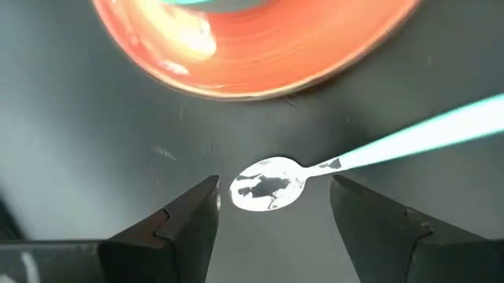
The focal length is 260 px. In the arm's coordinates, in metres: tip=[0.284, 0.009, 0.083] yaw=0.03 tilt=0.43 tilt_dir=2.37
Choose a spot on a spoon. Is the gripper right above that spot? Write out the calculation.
Spoon: pixel (266, 187)
Spot straight below the gripper: (304, 163)
Error right in the picture ≈ -0.031 m
Error up in the picture ≈ -0.021 m
Picture right, in the arm's axes = (cos(yaw), sin(yaw)) = (cos(0.03), sin(0.03)) = (1.000, 0.030)
Picture up, in the arm's axes = (-sin(yaw), cos(yaw)) = (-0.030, 1.000)
Move = error right × picture right + error up × picture up = -0.031 × (1.000, 0.030) + (-0.021) × (-0.030, 1.000) = (-0.030, -0.022) m
New position = tip + move = (0.284, 0.009) + (-0.030, -0.022) = (0.254, -0.013) m
Distance to move = √((-0.030)² + (-0.022)²) = 0.037 m
Lined up (within 0.02 m)? 0.037 ≥ 0.02, so no
